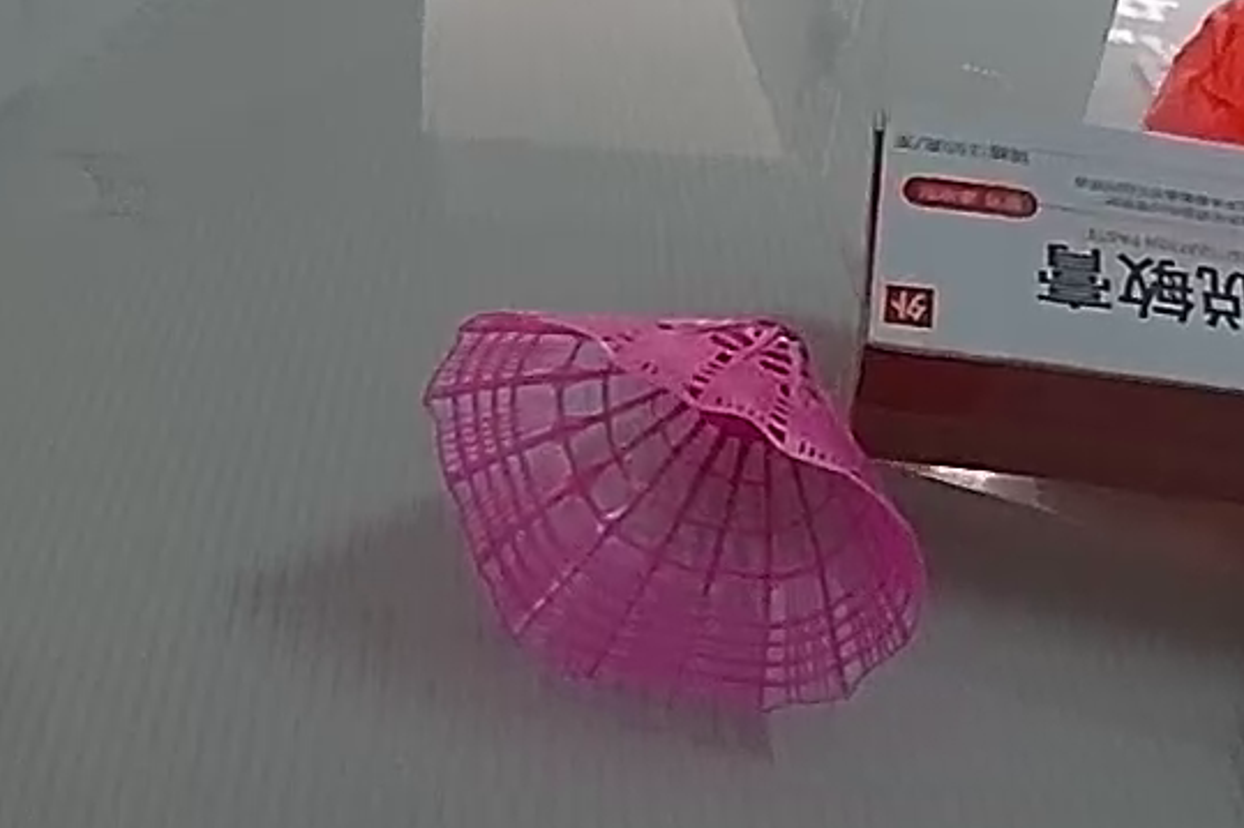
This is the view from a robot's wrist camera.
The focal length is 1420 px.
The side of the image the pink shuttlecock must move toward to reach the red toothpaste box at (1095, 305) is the right.
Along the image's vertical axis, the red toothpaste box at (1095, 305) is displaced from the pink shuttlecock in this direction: up.
